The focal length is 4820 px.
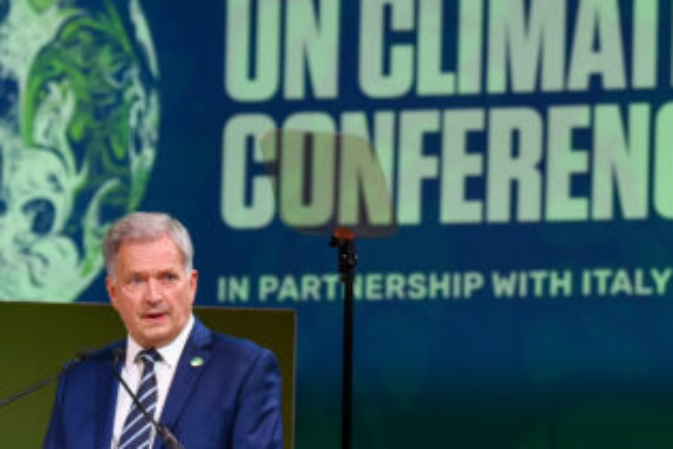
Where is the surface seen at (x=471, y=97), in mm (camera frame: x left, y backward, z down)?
(-417, -14919, -394)

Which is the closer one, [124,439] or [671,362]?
[124,439]

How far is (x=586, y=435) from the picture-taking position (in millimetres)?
14477

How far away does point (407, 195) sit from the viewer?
1492 cm

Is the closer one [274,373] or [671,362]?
[274,373]

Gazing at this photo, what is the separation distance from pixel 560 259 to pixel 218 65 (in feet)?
4.81

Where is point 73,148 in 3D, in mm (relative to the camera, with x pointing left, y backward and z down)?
(855, -15708, -247)

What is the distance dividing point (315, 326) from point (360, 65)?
2.80ft

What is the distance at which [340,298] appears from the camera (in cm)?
1474

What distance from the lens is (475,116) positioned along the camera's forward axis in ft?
48.8

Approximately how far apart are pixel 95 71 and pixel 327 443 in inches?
64.8

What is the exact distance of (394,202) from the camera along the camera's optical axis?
49.0ft

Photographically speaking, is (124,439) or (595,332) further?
(595,332)

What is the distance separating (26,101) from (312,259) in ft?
4.38

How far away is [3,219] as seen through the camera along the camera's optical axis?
51.5ft

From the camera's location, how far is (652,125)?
14.6 m

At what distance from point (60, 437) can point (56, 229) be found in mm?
7809

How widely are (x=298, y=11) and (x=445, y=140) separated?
720mm

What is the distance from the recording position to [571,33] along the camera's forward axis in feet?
48.5

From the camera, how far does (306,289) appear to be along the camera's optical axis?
15.0m

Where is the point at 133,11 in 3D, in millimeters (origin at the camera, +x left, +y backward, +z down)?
(657, -15636, -689)
